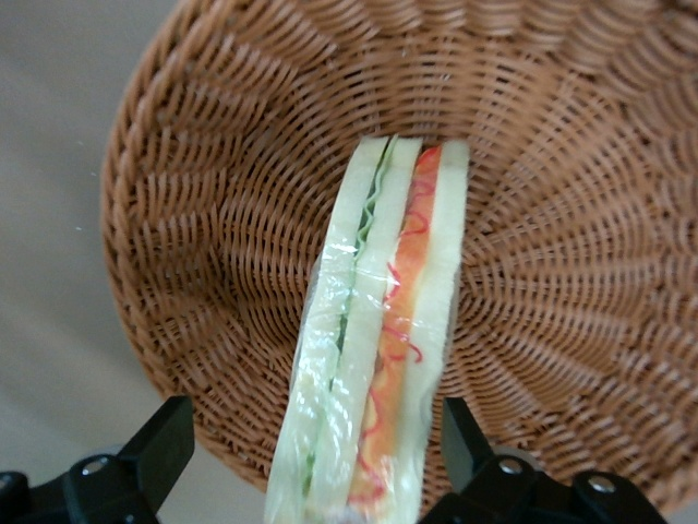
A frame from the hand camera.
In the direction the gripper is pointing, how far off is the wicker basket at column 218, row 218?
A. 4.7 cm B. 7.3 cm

B. 7.3 cm

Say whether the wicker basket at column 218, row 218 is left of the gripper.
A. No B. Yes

B. Yes

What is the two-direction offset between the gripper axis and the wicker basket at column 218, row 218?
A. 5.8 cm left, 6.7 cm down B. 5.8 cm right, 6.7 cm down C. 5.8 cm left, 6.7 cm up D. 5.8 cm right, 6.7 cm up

C. 5.8 cm left, 6.7 cm up

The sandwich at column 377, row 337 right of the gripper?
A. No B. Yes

B. Yes

